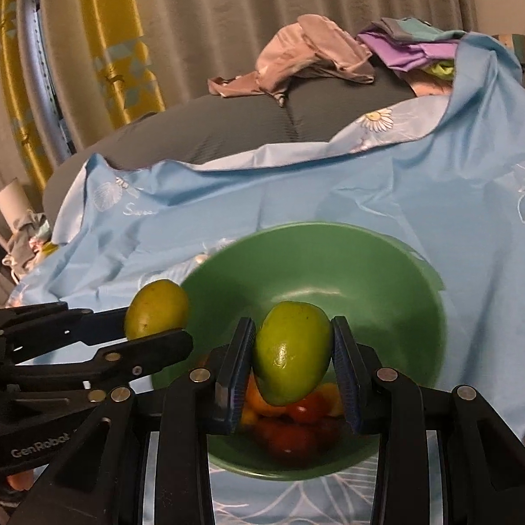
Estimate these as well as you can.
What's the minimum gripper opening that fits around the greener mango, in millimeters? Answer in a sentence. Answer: Edge to edge, the greener mango spans 31 mm.
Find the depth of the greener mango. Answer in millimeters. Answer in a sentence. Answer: In this image, the depth of the greener mango is roughly 97 mm.
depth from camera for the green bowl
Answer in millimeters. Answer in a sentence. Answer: As far as I can tell, the green bowl is 252 mm from the camera.
